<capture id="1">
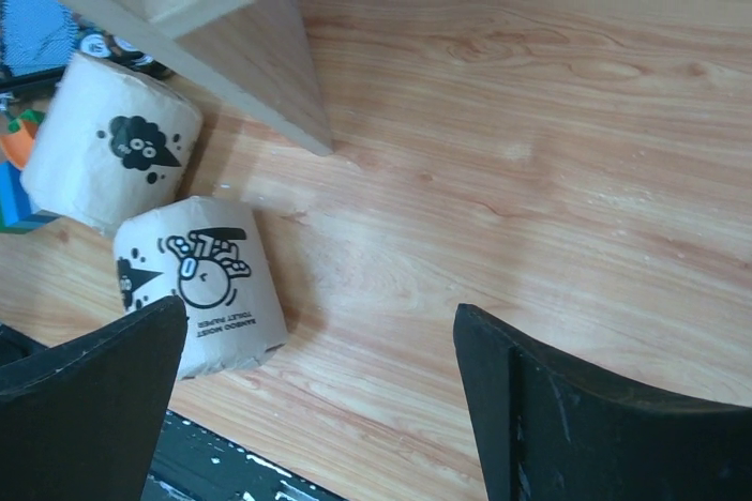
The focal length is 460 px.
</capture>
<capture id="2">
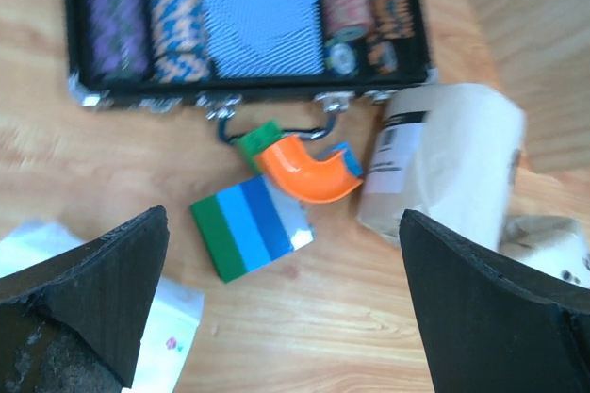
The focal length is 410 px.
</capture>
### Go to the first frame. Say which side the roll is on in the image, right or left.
left

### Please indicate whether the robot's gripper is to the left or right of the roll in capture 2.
left

